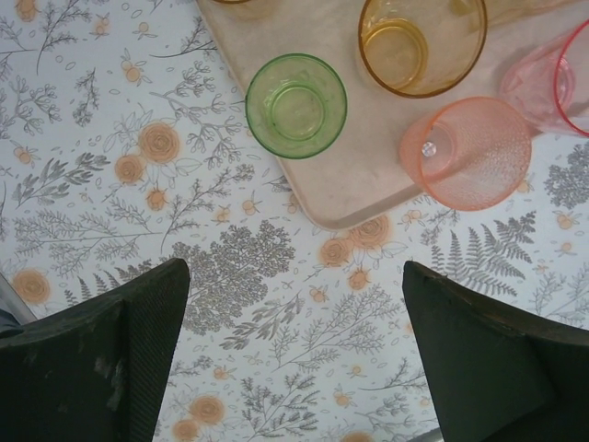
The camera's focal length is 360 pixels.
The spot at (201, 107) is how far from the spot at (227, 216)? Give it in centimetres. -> about 10.8 centimetres
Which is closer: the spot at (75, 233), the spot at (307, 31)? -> the spot at (307, 31)
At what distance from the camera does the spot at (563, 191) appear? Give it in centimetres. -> about 34.7 centimetres
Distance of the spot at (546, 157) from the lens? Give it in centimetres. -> about 34.0 centimetres
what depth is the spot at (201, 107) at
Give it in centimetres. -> about 33.9 centimetres
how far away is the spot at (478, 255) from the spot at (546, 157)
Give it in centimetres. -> about 11.2 centimetres
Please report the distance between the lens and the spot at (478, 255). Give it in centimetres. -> about 36.5 centimetres
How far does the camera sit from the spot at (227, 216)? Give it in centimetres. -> about 36.3 centimetres
